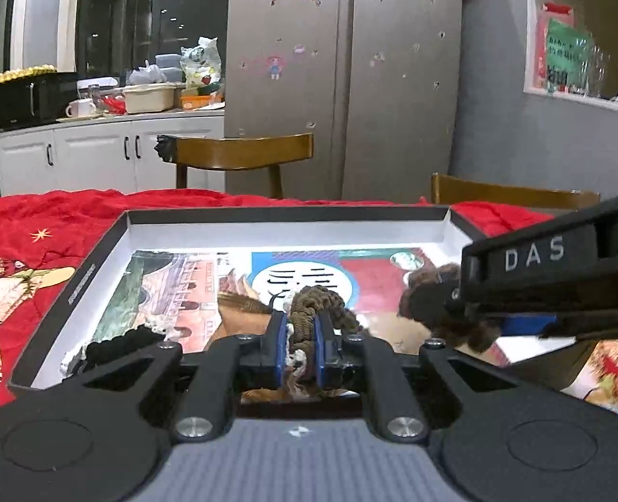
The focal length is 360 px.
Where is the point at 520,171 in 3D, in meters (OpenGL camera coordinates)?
(0.747, 0.272, -1.089)

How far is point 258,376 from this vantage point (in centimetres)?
9.4

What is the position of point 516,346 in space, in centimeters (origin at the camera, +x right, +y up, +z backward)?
(14.3, -6.7, -21.2)

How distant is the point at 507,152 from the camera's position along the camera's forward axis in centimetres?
114.7

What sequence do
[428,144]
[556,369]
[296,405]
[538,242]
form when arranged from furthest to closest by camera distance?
[428,144]
[556,369]
[296,405]
[538,242]

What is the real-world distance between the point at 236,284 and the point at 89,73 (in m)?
2.243

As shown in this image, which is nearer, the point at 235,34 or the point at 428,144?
the point at 235,34

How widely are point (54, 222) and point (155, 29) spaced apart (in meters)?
1.905

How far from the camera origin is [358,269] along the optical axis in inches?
11.69

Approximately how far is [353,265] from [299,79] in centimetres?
109.5

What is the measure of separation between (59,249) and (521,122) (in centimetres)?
133.1

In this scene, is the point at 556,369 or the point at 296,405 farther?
the point at 556,369

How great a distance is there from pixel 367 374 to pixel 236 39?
1.298m

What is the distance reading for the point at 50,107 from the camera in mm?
1384

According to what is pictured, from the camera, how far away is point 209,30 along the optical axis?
1.710 metres

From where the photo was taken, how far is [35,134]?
1374 mm

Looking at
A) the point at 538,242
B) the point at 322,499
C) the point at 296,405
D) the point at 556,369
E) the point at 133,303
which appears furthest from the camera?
the point at 133,303

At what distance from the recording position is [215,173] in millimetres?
1641

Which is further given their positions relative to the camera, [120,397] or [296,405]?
[296,405]

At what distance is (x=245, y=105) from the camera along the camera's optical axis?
3.954 ft

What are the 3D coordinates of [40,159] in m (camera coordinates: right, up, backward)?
(-1.391, 0.462, -1.436)

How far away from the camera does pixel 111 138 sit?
148.0 centimetres

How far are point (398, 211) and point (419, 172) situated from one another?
3.827 feet
